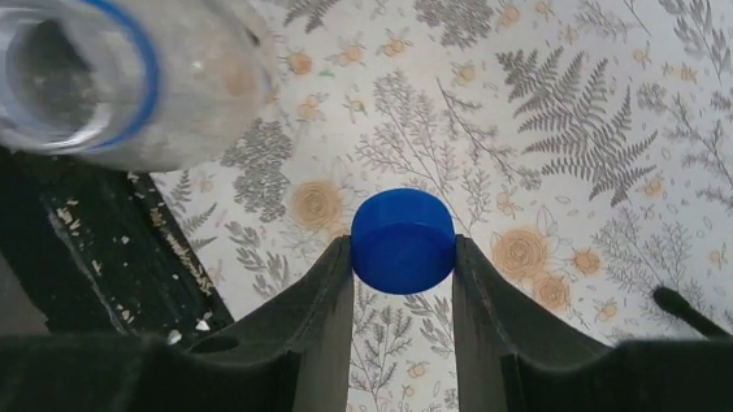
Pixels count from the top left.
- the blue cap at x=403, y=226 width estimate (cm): 2.7
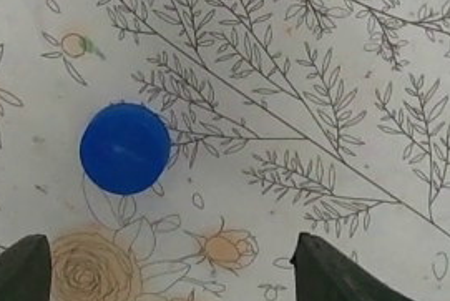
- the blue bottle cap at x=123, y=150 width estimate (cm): 3.1
